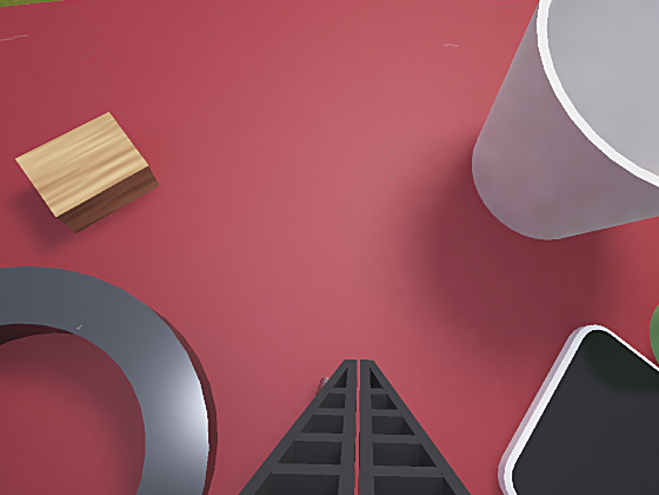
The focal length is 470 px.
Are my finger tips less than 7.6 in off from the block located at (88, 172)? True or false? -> true
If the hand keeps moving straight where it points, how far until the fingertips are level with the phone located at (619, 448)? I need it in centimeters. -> 0.9 cm
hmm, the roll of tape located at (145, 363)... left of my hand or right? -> left
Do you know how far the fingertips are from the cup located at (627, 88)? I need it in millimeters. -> 157 mm
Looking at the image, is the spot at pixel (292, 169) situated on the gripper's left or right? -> left
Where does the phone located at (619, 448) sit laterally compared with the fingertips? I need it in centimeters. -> right: 9.7 cm
